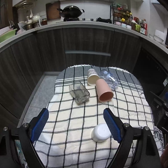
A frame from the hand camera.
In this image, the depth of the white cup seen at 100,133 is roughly 21 centimeters.
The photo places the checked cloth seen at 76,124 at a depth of 29 centimeters.
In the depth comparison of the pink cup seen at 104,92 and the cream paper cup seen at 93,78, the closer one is the pink cup.
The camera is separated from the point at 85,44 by 88 centimeters.
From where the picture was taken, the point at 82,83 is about 47 centimeters away.
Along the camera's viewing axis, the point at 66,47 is 90 centimeters out.
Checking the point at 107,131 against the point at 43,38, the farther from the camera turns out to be the point at 43,38.
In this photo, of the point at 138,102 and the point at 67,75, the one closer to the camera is the point at 138,102.
